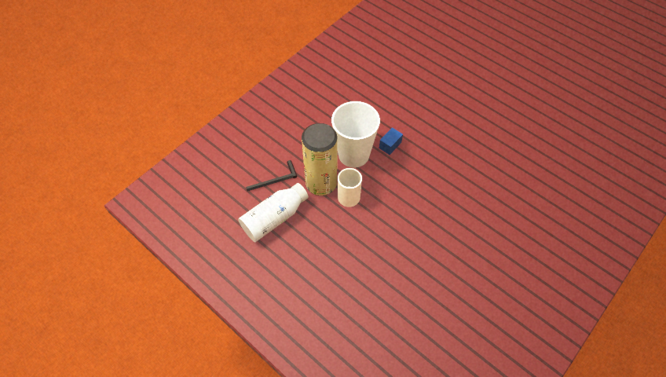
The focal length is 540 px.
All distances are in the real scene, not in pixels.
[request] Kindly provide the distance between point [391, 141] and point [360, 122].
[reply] about 6.4 cm
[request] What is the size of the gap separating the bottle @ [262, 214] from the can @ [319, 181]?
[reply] about 1.4 cm
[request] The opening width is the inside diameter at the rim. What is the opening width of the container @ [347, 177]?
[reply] about 3.4 cm
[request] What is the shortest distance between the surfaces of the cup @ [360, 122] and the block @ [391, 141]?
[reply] about 1.7 cm
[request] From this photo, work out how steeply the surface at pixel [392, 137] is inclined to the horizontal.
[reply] about 1°
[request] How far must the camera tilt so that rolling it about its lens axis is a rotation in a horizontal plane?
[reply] about 31°
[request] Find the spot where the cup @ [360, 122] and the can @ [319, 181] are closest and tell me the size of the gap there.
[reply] about 1.7 cm
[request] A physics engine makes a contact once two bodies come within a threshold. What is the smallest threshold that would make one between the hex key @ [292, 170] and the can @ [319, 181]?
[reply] about 1.6 cm
